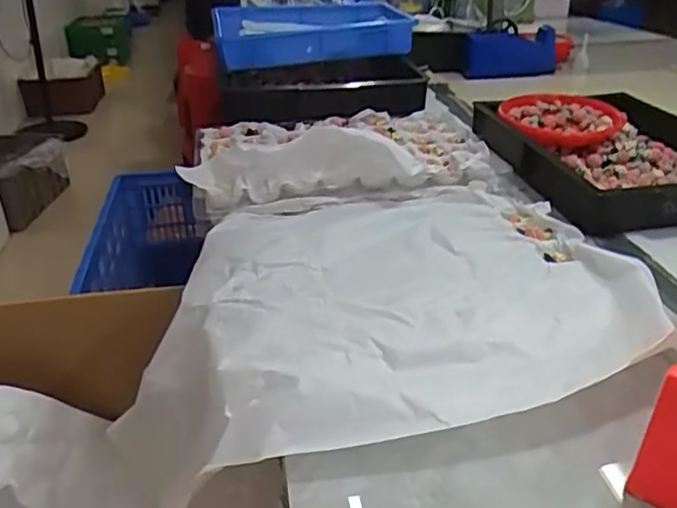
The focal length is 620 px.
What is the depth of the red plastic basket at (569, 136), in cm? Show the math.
Endpoints: (496, 112), (625, 124)
Actual size ≈ 20.2 cm
Size in pixels = √((625 - 496)² + (124 - 112)²) = 130 px
Distance from the camera = focal length × actual size / size in pixels = 620 × 20.2 / 130 = 96.3 cm
